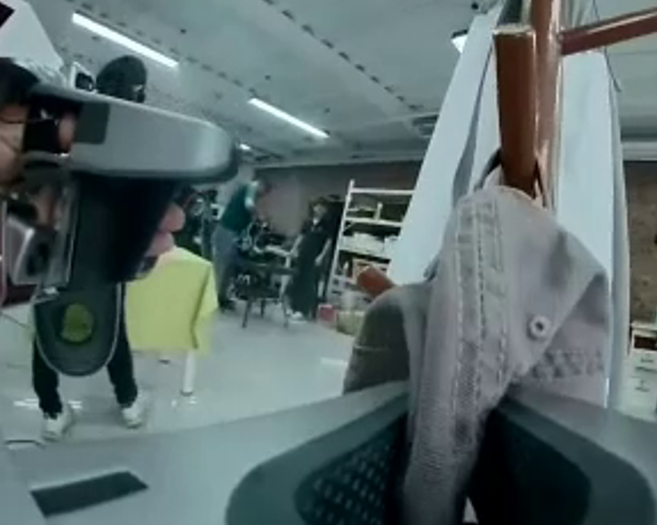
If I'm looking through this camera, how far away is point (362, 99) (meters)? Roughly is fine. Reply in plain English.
Relative to the camera, point (362, 99) sits at a depth of 3.8 metres.
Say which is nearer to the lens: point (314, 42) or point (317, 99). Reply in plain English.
Between point (314, 42) and point (317, 99), the lens is nearest to point (314, 42).
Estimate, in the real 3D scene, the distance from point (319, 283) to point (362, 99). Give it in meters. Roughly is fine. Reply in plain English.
distance from point (319, 283) to point (362, 99) is roughly 2.3 metres
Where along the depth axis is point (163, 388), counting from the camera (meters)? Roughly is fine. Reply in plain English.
Point (163, 388) is at a depth of 2.2 metres.
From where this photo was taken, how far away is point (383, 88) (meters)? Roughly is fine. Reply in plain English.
Along the camera's viewing axis, point (383, 88) is 3.5 metres out.
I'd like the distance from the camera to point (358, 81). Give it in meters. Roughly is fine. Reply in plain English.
The z-distance from the camera to point (358, 81) is 3.5 metres.
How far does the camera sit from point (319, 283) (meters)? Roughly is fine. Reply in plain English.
The scene depth at point (319, 283) is 4.6 metres.
